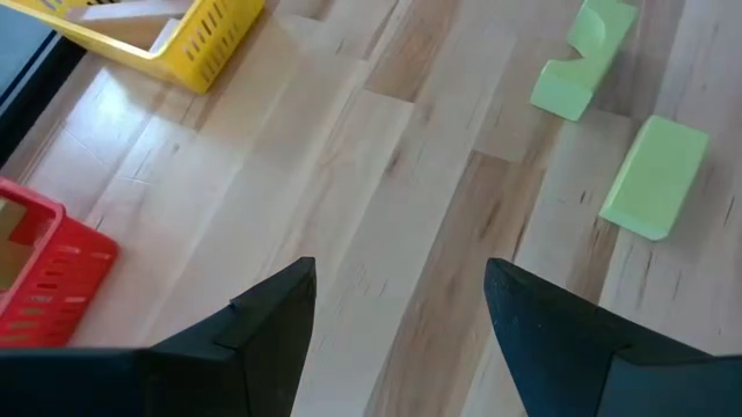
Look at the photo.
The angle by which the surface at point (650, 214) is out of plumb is 86°.
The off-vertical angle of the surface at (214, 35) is 12°.
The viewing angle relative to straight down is 21°.
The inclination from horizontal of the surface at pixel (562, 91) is 86°.
